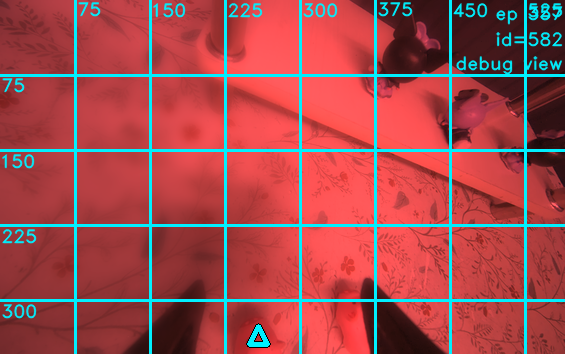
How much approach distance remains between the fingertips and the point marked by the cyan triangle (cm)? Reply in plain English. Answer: Approx. 1.5 cm.
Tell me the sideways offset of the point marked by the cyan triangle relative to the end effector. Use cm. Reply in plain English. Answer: I'd say 1.6 cm left.
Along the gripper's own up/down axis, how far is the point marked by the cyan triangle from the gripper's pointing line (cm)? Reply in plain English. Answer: That's 6.3 cm down, gripper frame.
